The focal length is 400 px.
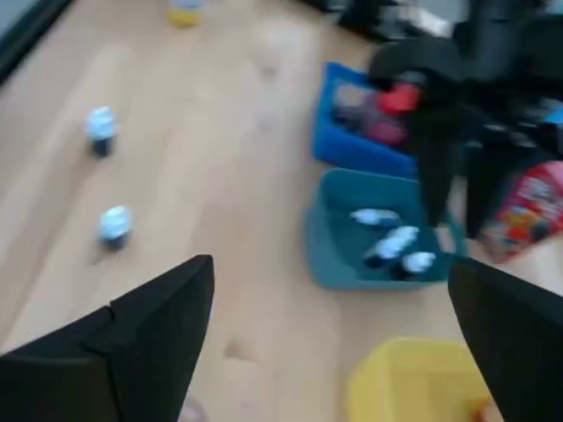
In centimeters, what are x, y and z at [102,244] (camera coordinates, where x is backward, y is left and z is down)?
(-31.1, 13.7, 2.6)

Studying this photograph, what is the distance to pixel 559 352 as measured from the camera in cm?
6.6

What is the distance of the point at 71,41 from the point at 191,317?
0.418 meters

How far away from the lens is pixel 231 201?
1.237 feet

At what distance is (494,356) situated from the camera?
0.085 metres

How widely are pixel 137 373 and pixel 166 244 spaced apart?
27.3cm

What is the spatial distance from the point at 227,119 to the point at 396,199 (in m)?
0.199

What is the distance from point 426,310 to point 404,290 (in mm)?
30

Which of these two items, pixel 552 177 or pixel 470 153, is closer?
pixel 470 153

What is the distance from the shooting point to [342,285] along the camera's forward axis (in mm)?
349

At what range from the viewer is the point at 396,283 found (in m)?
0.352

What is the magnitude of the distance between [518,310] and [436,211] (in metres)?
0.188

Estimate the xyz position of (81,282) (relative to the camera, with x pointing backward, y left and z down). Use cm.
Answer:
(-29.4, 14.4, 5.2)

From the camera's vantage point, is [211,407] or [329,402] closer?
[211,407]

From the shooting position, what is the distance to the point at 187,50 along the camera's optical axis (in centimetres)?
46.2

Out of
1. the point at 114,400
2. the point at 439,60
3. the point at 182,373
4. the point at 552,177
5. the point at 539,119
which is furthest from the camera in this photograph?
the point at 552,177

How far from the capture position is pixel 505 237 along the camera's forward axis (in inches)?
17.80

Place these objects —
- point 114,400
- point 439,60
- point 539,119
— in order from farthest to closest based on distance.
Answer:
point 539,119, point 439,60, point 114,400

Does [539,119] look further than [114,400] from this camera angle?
Yes

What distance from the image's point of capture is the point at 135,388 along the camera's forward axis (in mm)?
68

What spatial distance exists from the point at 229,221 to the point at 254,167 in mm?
72

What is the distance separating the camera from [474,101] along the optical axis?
0.244 metres

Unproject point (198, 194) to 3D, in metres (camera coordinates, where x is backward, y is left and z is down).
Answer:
(-0.368, 0.076, -0.015)
